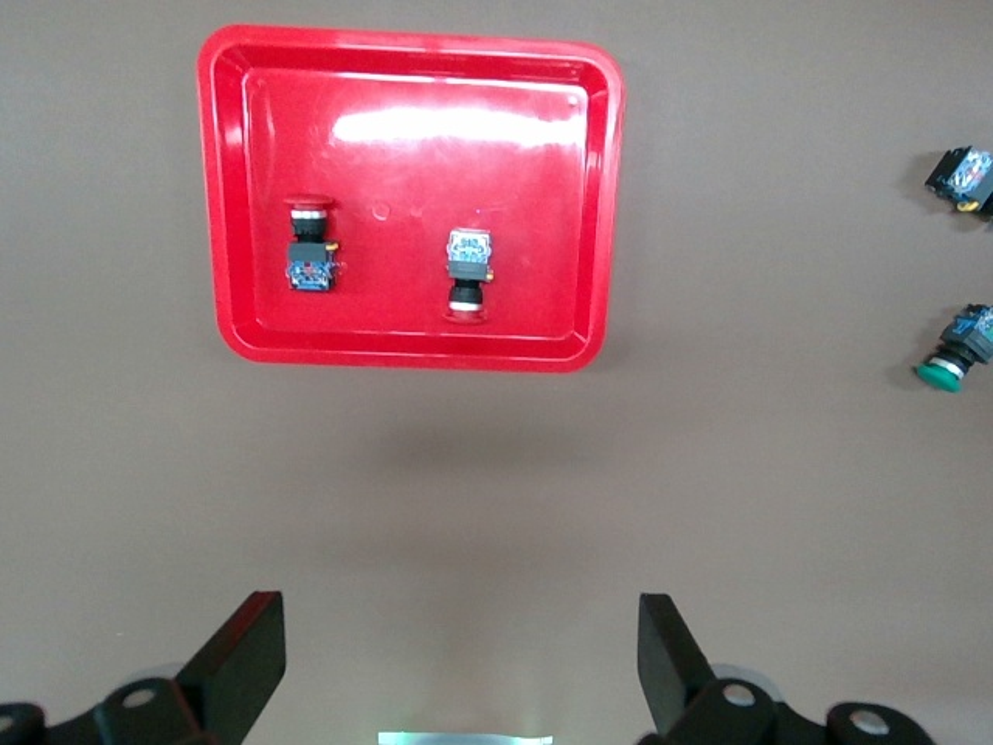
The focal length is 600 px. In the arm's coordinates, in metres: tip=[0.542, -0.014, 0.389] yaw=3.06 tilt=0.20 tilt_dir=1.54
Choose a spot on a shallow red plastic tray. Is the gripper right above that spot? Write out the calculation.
Shallow red plastic tray: at (429, 135)
Where the gripper would land: (484, 322)
Error right in the image ≈ -0.043 m
Error up in the image ≈ 0.158 m
Image right, in the arm's axes = (cos(yaw), sin(yaw)) = (cos(3.06), sin(3.06)) = (-0.997, 0.082)
Image up, in the arm's axes = (-sin(yaw), cos(yaw)) = (-0.082, -0.997)
Move = error right × image right + error up × image up = -0.043 × (-0.997, 0.082) + 0.158 × (-0.082, -0.997) = (0.030, -0.161) m
Goal = tip + move = (0.542, -0.014) + (0.030, -0.161) = (0.572, -0.175) m
Distance to move = √(0.030² + (-0.161)²) = 0.164 m
Lined up (within 0.02 m)? 0.164 ≥ 0.02, so no
